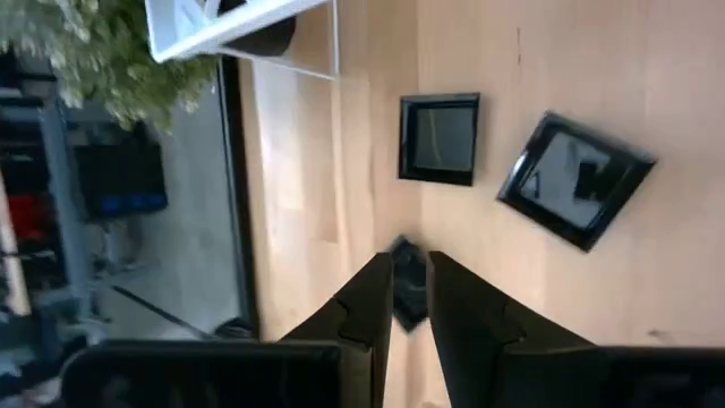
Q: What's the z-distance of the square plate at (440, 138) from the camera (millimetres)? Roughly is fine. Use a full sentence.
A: Looking through the camera, the square plate at (440, 138) is about 275 mm away.
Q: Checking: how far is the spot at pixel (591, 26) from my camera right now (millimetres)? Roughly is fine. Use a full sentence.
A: The z-distance from the camera to the spot at pixel (591, 26) is 211 mm.
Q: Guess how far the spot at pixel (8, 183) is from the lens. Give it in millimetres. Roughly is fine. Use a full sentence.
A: The camera depth at the spot at pixel (8, 183) is 2223 mm.
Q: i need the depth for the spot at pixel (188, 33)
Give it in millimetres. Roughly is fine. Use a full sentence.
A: The estimated depth of the spot at pixel (188, 33) from the camera is 203 mm.
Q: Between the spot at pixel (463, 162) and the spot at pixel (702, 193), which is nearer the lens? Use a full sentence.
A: Of the spot at pixel (702, 193) and the spot at pixel (463, 162), the lower depth value goes to the spot at pixel (702, 193).
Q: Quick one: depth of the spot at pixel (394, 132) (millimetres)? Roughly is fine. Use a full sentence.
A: Relative to the camera, the spot at pixel (394, 132) sits at a depth of 304 mm.
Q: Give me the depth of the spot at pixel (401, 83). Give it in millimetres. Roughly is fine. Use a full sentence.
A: The estimated depth of the spot at pixel (401, 83) from the camera is 294 mm.
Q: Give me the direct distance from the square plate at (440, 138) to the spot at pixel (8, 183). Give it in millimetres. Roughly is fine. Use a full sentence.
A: The distance from the square plate at (440, 138) to the spot at pixel (8, 183) is 2971 mm.
